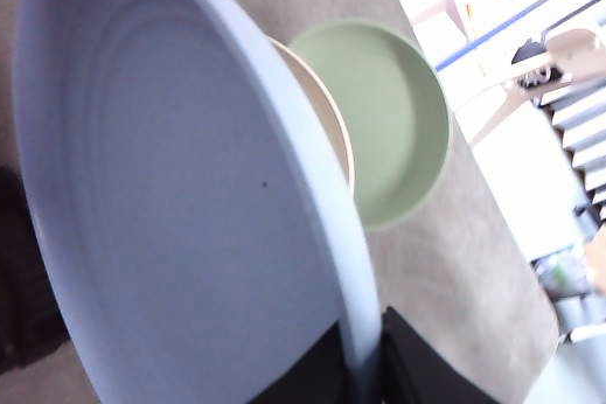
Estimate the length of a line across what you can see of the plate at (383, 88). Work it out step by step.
Physical size ~ 17.6 cm
Edge pixels: (347, 21), (421, 202)
Size in pixels = sqrt((421 - 347)**2 + (202 - 21)**2) = 196 px
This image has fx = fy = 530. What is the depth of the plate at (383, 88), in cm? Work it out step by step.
Distance = focal length * physical size / size in pixels = 530 * 17.6 / 196 = 47.6 cm
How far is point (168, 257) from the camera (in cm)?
19.4
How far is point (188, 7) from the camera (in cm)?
14.4
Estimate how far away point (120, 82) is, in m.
0.18
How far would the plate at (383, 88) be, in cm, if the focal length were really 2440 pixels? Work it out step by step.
Distance = focal length * physical size / size in pixels = 2440 * 17.6 / 196 = 219.1 cm
